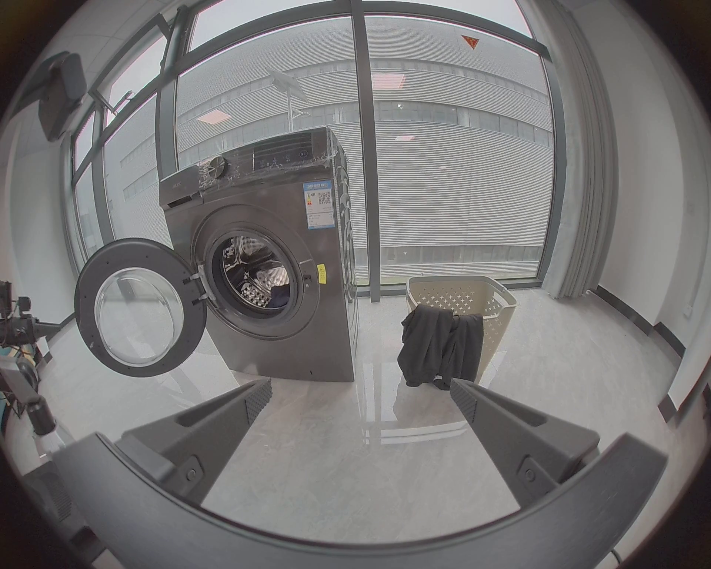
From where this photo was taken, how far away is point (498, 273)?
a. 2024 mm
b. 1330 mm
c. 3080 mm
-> b. 1330 mm
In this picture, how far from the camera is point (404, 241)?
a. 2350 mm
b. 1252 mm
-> b. 1252 mm
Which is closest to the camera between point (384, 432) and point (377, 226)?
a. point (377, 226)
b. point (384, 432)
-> b. point (384, 432)
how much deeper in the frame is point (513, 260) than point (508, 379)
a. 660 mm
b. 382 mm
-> a. 660 mm
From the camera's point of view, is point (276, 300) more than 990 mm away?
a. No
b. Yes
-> a. No
